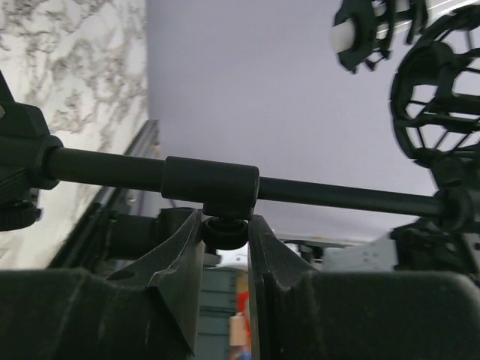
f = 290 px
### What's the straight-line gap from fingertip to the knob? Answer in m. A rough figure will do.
0.02 metres.

